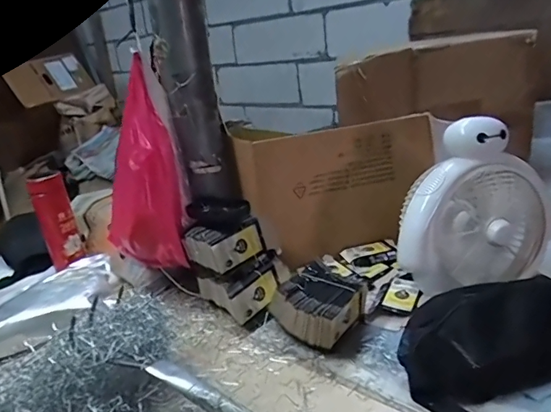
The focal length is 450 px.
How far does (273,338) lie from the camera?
658 mm

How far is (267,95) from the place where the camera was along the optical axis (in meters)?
2.38

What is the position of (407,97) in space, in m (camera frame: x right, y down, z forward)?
(0.349, -0.287, 1.179)

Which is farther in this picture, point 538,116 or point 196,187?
point 538,116

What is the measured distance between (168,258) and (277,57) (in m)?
1.78

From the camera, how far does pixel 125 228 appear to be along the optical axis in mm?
747

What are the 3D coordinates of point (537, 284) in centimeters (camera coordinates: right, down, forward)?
(30.2, 9.1, 51.8)

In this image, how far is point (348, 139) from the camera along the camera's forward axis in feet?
2.58

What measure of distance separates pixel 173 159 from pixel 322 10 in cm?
152.8

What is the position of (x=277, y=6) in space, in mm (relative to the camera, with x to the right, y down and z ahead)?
(8, -983, 2204)

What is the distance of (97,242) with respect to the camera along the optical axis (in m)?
0.95

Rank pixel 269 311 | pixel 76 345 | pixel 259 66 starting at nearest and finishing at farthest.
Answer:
pixel 76 345 < pixel 269 311 < pixel 259 66

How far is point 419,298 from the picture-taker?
658 millimetres

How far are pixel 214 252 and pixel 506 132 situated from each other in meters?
0.45

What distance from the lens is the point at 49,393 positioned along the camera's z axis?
48.9 cm

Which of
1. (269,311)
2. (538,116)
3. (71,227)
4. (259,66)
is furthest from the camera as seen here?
(259,66)

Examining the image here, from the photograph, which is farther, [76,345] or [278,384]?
[278,384]

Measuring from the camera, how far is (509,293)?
524mm

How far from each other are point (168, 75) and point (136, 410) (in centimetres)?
49.4

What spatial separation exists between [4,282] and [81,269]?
23.9cm

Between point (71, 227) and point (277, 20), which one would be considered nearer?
point (71, 227)

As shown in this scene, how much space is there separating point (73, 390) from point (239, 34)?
213.6 cm

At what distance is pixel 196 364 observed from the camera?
0.63m
